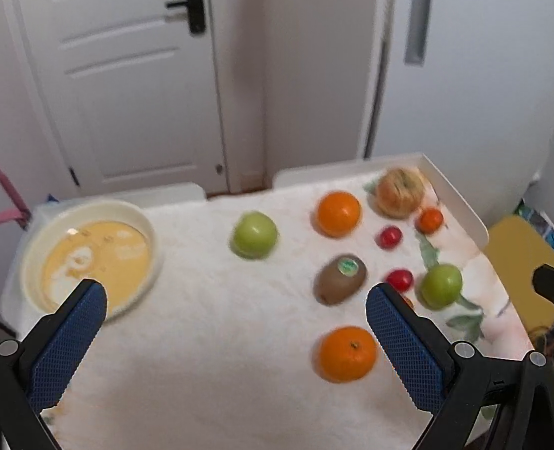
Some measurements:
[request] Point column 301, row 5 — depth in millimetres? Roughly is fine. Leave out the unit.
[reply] 602
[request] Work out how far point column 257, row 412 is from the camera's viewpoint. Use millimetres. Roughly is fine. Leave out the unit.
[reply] 254
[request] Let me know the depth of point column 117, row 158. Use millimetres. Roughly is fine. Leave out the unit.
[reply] 1252
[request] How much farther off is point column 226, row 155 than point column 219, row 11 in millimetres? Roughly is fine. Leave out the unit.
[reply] 490
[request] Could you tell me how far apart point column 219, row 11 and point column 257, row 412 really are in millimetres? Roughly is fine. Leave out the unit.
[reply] 1175
